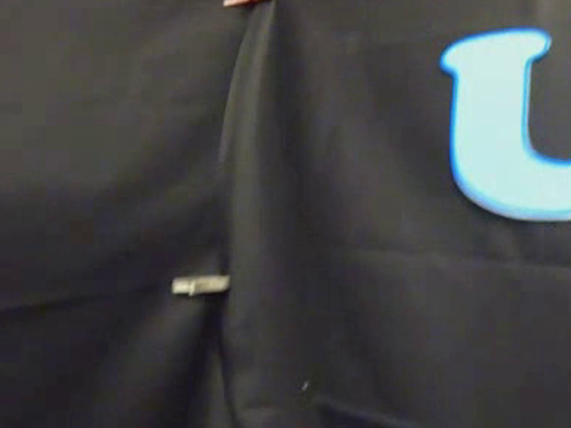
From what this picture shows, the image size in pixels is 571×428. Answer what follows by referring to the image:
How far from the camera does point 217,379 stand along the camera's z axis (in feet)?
3.064

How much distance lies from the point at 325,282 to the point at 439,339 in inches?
9.26

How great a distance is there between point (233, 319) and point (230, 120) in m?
0.457

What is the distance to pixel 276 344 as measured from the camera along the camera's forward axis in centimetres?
86.5

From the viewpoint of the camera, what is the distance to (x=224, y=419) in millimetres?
926

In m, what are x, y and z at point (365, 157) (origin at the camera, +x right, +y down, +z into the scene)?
(0.117, -0.098, 0.751)

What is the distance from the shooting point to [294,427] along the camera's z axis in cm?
83.9

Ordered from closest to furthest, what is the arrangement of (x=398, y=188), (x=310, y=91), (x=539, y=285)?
(x=539, y=285) → (x=398, y=188) → (x=310, y=91)

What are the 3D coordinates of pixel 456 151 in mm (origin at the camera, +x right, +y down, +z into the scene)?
(220, -100, 629)

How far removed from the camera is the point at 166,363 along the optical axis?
89.5cm

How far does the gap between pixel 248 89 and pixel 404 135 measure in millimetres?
440

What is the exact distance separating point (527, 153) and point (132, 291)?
713mm

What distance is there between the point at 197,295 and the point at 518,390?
637 mm

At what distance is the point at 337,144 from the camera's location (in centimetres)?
80.2

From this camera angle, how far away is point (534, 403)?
0.490 meters

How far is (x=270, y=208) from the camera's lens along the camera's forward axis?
912 millimetres

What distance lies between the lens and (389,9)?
0.788m

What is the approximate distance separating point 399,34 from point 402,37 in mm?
11

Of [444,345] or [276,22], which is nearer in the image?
[444,345]

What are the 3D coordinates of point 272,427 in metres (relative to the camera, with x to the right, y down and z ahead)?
(-0.053, 0.450, 0.865)

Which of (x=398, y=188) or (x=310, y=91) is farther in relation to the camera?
(x=310, y=91)

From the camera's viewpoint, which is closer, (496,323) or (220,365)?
(496,323)

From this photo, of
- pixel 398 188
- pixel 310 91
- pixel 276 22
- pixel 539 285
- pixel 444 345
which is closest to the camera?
pixel 539 285
